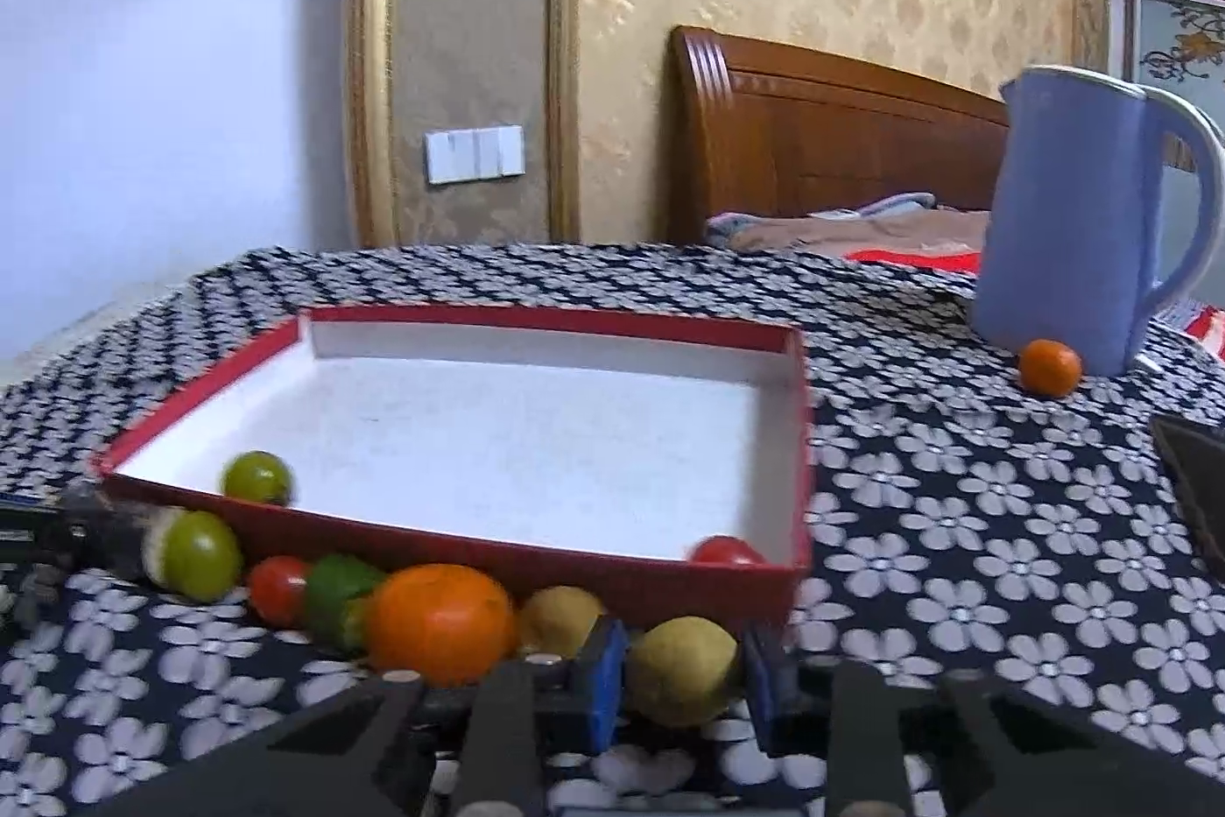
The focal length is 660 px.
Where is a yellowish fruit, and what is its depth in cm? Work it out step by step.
Location: (679, 666)
Edge pixels: (673, 727), (685, 616)
Size in the image = sqrt((685 - 673)^2 + (727 - 616)^2) = 112 px
Physical size: about 2.4 cm
Distance from the camera = focal length * physical size / size in the image = 660 * 2.4 / 112 = 14.1 cm
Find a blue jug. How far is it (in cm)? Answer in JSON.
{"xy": [1067, 271], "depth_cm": 40.9}
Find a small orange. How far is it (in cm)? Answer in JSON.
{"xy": [1048, 366], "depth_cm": 37.4}
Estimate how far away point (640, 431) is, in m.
0.312
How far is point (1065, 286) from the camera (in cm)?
41.4
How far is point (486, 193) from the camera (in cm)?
105.8
